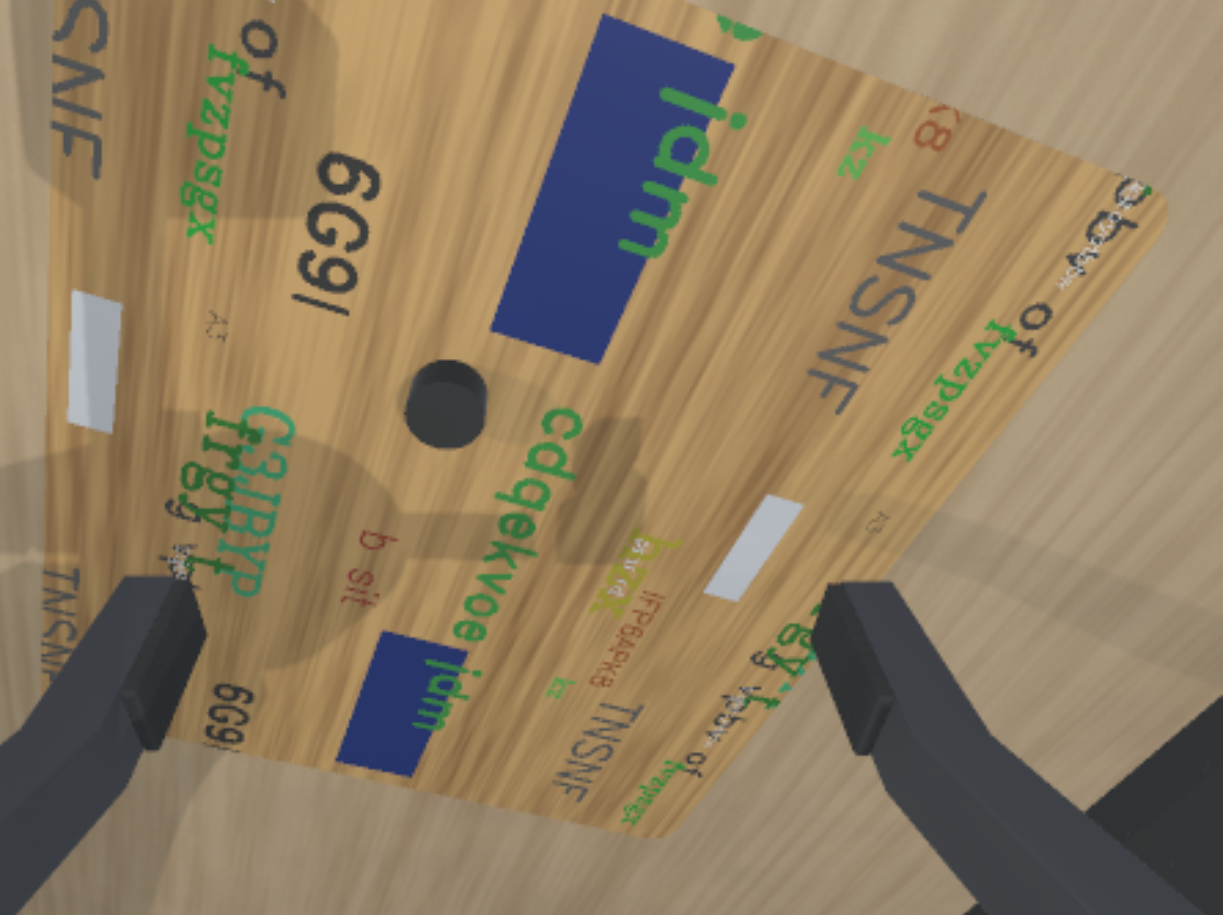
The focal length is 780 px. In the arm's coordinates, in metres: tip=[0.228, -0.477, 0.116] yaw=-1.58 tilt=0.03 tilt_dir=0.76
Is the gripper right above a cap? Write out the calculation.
Cap: pixel (446, 405)
Going straight down, the gripper lands at: (519, 351)
Error right in the picture: about -0.017 m
Error up in the picture: about -0.009 m
Picture right, in the arm's axes = (cos(yaw), sin(yaw)) = (cos(-1.58), sin(-1.58)) = (-0.009, -1.000)
Picture up, in the arm's axes = (-sin(yaw), cos(yaw)) = (1.000, -0.009)
Move = error right * picture right + error up * picture up = -0.017 * (-0.009, -1.000) + (-0.009) * (1.000, -0.009) = (-0.009, 0.017) m
Goal = tip + move = (0.228, -0.477) + (-0.009, 0.017) = (0.219, -0.460) m
Length of the move = sqrt((-0.009)^2 + 0.017^2) = 0.019 m
Lined up (within 0.02 m)? 0.019 < 0.02, so yes
